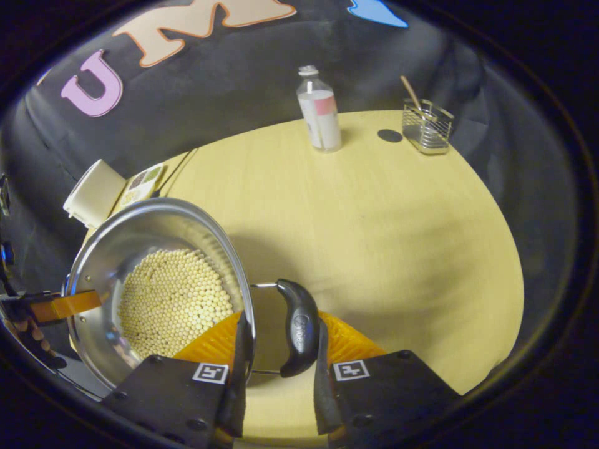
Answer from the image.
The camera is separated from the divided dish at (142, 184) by 43.9 centimetres.
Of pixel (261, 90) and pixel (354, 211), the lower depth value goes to pixel (354, 211).
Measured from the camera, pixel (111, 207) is 43.7 centimetres away.
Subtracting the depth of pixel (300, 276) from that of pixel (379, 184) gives 5.4 centimetres.
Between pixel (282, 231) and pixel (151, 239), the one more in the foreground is pixel (151, 239).
